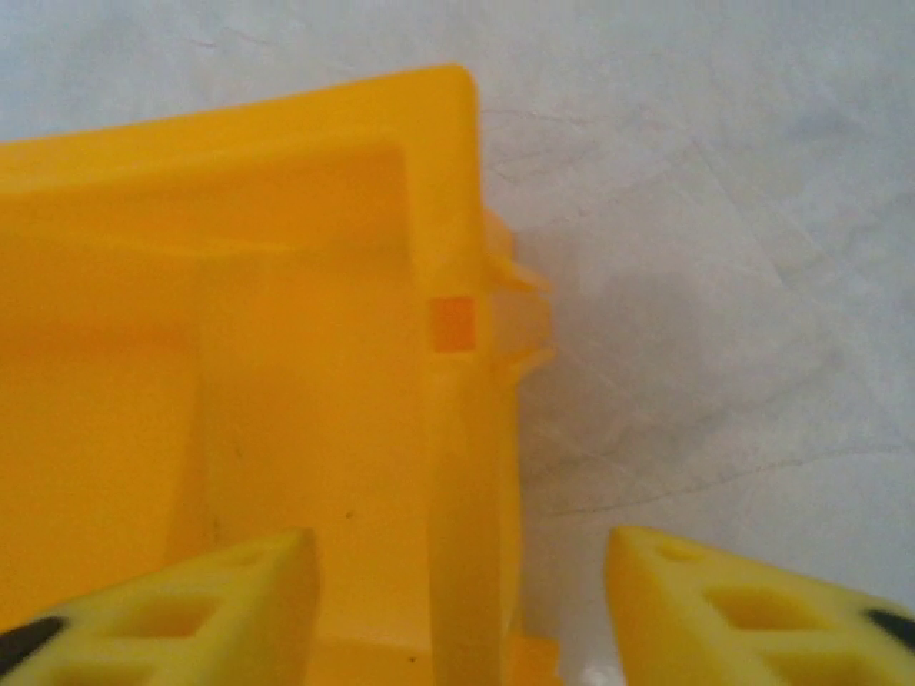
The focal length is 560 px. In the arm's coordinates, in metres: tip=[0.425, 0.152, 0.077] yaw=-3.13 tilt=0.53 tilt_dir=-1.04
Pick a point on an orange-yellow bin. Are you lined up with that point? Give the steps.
Orange-yellow bin: at (275, 325)
Going straight down, the gripper lands at: (459, 556)
Error right in the image ≈ -0.074 m
Error up in the image ≈ 0.041 m
Image right, in the arm's axes = (cos(yaw), sin(yaw)) = (cos(-3.13), sin(-3.13)) = (-1.000, -0.012)
Image up, in the arm's axes = (-sin(yaw), cos(yaw)) = (0.012, -1.000)
Move = error right × image right + error up × image up = -0.074 × (-1.000, -0.012) + 0.041 × (0.012, -1.000) = (0.074, -0.040) m
Goal = tip + move = (0.425, 0.152) + (0.074, -0.040) = (0.499, 0.112) m
Length of the move = √(0.074² + (-0.040)²) = 0.084 m
Lined up (within 0.02 m)? 0.084 ≥ 0.02, so no
